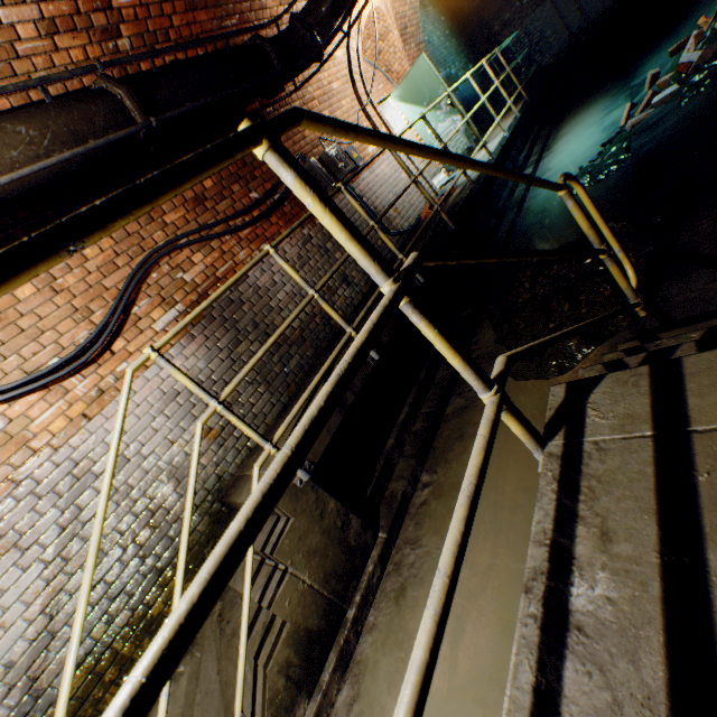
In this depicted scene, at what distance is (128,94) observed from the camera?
2822 millimetres

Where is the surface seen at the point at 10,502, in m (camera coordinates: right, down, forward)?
(-2.55, 1.06, 2.63)

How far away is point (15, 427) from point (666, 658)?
381 cm

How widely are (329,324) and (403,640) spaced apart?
3531 mm

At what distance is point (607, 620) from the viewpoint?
753 millimetres

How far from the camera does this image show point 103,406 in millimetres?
3119

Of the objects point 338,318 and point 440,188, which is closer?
point 338,318

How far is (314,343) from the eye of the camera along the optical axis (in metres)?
4.63

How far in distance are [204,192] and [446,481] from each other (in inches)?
159

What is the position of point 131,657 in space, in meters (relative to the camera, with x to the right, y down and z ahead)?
(-1.77, 2.33, 2.79)

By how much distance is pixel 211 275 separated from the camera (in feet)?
13.2

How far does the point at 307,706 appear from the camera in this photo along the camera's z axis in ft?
7.07

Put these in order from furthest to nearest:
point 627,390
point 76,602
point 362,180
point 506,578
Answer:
point 362,180
point 76,602
point 506,578
point 627,390

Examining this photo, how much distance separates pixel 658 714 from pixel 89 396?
3754mm

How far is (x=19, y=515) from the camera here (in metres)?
2.64

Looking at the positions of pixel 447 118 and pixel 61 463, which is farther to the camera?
pixel 447 118

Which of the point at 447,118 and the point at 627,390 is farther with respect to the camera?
the point at 447,118

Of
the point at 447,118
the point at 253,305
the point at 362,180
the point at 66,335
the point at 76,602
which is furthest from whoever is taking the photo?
the point at 447,118

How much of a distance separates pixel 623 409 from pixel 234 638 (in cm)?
288

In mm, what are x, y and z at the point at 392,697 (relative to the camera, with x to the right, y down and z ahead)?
(188, 1862, 1970)

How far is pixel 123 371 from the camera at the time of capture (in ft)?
10.7

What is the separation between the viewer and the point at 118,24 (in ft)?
10.4

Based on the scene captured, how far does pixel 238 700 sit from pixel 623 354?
2662 mm
